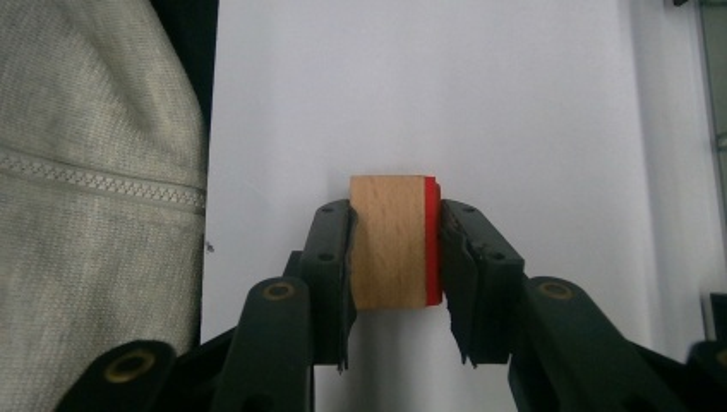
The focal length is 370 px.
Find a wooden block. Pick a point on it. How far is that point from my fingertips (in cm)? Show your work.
Where the fingertips would meet: pixel (392, 227), depth ≈ 11.2 cm
Wooden block: pixel (395, 201), depth ≈ 8.6 cm
Forward = object depth − fingertip depth = 8.6 − 11.2 = -2.6 cm
Right of the fingertips ≈ -0.1 cm
Down from the fingertips ≈ -0.7 cm
Distance = √(forward² + right² + down²) = √((-2.6)² + (-0.1)² + (-0.7)²) = 2.7 cm
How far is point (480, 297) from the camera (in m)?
0.070
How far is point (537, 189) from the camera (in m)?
0.117
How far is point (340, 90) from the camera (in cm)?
12.2
